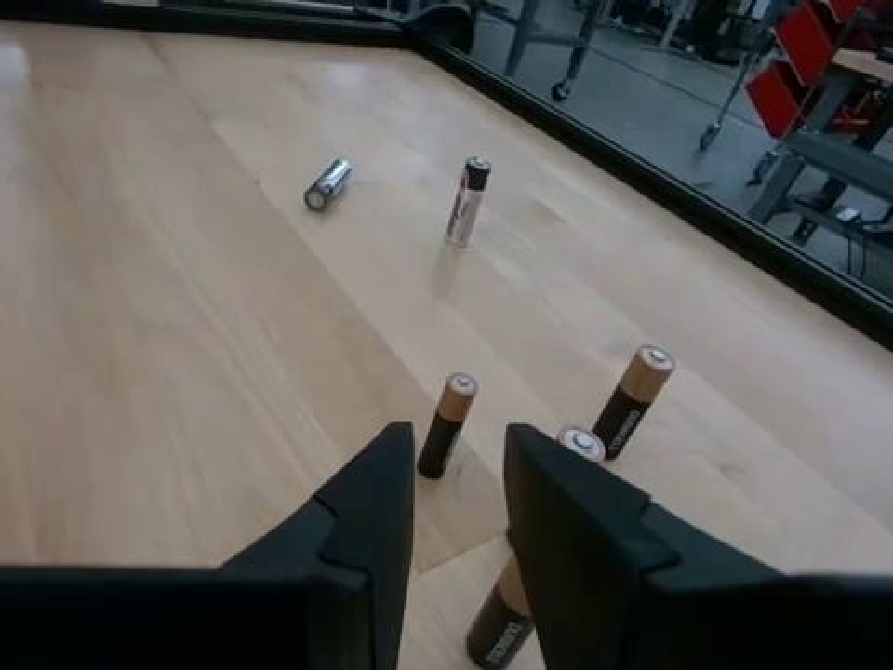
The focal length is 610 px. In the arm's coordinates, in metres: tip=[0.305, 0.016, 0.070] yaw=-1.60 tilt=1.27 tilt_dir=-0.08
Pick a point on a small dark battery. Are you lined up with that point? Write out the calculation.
Small dark battery: pixel (458, 397)
Where the gripper would land, going straight down: (402, 655)
Gap right in the picture ≈ 0.011 m
Gap up in the picture ≈ 0.059 m
Picture right, in the arm's axes = (cos(yaw), sin(yaw)) = (cos(-1.60), sin(-1.60)) = (-0.029, -1.000)
Picture up, in the arm's axes = (-sin(yaw), cos(yaw)) = (1.000, -0.029)
Move = gap right × picture right + gap up × picture up = 0.011 × (-0.029, -1.000) + 0.059 × (1.000, -0.029) = (0.059, -0.013) m
Target = tip + move = (0.305, 0.016) + (0.059, -0.013) = (0.364, 0.003) m
Length of the move = √(0.059² + (-0.013)²) = 0.060 m
Lined up (within 0.02 m)? 0.060 ≥ 0.02, so no
